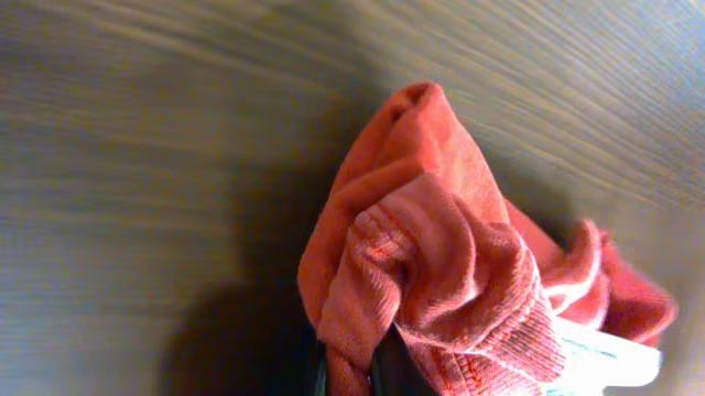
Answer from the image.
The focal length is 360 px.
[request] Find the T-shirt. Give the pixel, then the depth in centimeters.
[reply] column 440, row 252, 7.4 cm
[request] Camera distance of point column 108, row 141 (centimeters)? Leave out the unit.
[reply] 8.5
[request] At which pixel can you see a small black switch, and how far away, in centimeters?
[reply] no small black switch in this image
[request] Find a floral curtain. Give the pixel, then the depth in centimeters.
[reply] not in this picture
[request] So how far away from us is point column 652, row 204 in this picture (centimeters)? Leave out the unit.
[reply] 22.5
